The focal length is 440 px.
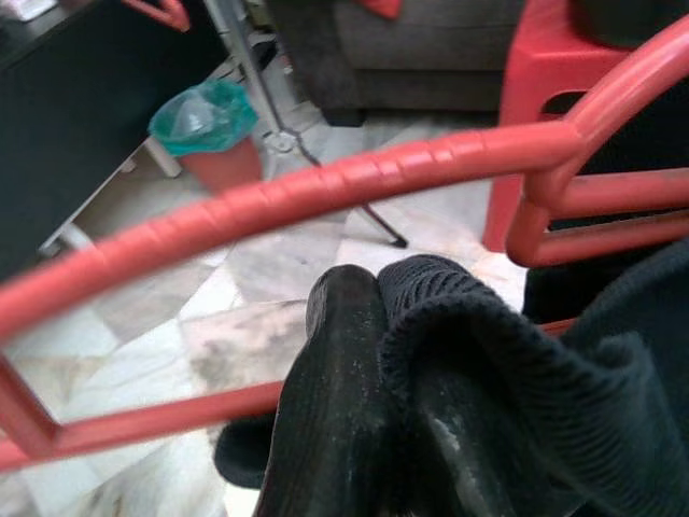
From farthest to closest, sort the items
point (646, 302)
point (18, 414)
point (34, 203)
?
point (34, 203)
point (18, 414)
point (646, 302)

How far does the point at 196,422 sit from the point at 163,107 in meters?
1.140

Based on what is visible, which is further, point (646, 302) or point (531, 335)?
point (646, 302)

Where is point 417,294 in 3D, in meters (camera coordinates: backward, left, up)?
(-0.068, -0.011, -0.006)

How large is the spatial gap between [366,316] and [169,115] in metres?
1.194

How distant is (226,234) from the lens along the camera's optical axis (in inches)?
2.80

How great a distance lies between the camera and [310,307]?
0.091 m

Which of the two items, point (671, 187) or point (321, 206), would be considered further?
point (671, 187)

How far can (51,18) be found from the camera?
92.5 centimetres

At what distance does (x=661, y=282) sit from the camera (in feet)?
0.244

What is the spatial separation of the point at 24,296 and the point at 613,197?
125 millimetres

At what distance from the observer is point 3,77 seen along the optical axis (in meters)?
0.825

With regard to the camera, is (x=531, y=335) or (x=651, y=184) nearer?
(x=531, y=335)

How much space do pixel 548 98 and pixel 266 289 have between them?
66.3 cm

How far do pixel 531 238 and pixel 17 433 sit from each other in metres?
0.154

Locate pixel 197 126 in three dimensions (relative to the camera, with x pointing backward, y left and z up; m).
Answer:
(-1.074, 0.370, 0.329)

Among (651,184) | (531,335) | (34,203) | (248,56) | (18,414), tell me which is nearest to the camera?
(531,335)

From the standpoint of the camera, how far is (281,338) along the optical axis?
0.895 m

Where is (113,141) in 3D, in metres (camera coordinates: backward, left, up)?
(-1.032, 0.557, 0.281)

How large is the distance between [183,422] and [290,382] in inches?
3.47

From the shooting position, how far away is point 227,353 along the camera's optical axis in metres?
0.901

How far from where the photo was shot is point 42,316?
0.083m

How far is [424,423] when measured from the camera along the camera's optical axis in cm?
5.5
